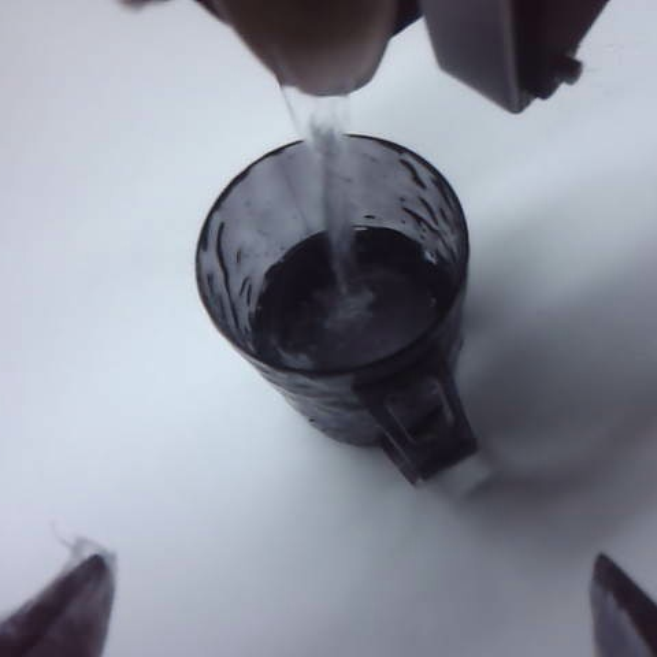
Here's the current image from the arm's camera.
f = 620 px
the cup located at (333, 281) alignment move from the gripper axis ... left by 2.1 cm, down by 2.2 cm
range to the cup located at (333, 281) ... 24.4 cm
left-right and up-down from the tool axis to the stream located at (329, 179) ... left by 1.7 cm, up by 2.5 cm
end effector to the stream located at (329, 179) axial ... 13.2 cm
